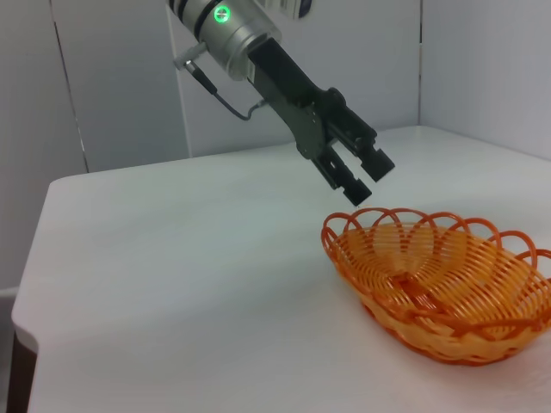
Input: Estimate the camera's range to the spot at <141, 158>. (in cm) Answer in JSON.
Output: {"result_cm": 111.4}
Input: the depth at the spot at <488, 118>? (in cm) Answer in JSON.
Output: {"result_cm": 73.6}
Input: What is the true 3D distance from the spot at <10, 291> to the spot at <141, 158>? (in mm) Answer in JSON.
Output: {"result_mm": 399}
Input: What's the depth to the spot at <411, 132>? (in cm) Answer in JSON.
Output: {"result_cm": 84.8}
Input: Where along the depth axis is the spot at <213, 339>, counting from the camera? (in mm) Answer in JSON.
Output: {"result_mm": 337}
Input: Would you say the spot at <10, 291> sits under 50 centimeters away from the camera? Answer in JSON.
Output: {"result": false}
